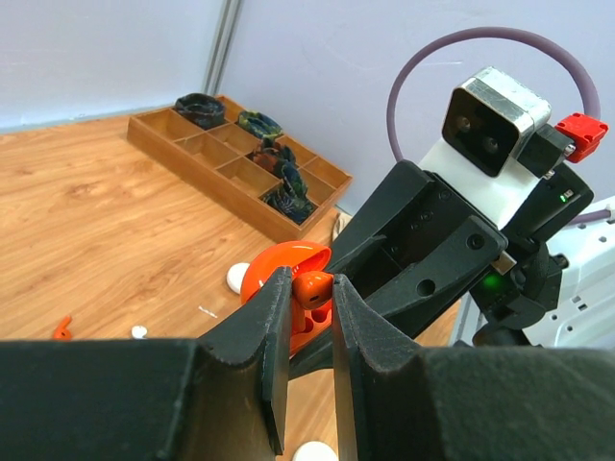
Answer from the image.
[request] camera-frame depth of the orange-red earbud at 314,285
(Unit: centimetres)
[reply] Roughly 14 centimetres from the viewpoint.
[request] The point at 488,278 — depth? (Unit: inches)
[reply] It's roughly 12 inches from the lens.
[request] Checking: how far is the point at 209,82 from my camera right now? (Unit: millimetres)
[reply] It's 882 millimetres away.
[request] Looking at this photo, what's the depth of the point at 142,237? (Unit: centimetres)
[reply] It's roughly 51 centimetres from the lens.
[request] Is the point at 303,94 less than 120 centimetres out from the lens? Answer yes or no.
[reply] yes
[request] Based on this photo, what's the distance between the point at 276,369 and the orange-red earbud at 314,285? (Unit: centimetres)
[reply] The distance is about 6 centimetres.
